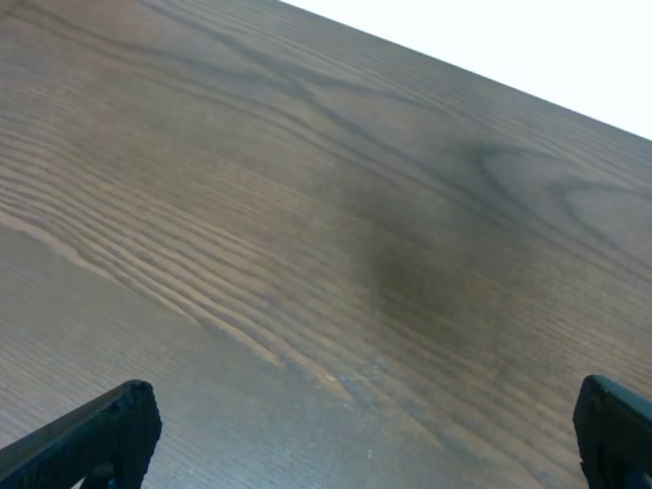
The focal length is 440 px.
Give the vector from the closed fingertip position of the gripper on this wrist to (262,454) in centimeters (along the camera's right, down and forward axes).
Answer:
(-5.1, 11.8, 22.6)

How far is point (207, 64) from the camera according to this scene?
1.536 ft

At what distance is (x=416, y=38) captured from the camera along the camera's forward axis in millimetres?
454

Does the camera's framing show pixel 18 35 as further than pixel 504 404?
Yes

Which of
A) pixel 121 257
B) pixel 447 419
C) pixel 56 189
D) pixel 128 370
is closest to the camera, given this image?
pixel 447 419

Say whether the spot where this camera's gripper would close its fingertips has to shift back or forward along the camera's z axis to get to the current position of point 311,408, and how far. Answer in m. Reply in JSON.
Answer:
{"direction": "forward", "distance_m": 0.237}

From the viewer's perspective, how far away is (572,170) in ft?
1.32

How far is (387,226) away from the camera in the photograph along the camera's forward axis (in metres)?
0.39

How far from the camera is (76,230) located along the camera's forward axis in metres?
0.40

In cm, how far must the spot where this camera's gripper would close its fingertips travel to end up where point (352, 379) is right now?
25.4

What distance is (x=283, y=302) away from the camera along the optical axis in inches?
14.37

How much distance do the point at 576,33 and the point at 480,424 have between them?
1.097ft

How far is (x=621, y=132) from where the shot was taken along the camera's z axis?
419 millimetres

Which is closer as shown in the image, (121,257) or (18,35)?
(121,257)

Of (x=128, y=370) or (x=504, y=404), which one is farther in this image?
(x=128, y=370)

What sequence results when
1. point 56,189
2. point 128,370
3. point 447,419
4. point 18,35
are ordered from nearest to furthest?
point 447,419, point 128,370, point 56,189, point 18,35

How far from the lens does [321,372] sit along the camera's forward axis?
13.45 inches

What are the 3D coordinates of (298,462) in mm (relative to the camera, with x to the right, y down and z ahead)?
(-20, 157, 318)

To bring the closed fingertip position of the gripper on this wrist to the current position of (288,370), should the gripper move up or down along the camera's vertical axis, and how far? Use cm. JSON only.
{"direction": "down", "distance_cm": 6.3}

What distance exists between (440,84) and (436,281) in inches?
8.45

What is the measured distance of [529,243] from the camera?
377 mm

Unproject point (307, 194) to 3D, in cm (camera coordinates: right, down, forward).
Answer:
(-1.6, -4.5, 40.3)

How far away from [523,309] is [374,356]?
131mm

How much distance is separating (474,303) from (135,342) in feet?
0.90

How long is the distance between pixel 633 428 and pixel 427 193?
0.34m

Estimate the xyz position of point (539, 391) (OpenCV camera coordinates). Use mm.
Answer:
(166, 114, 329)

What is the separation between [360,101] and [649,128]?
28.2 cm
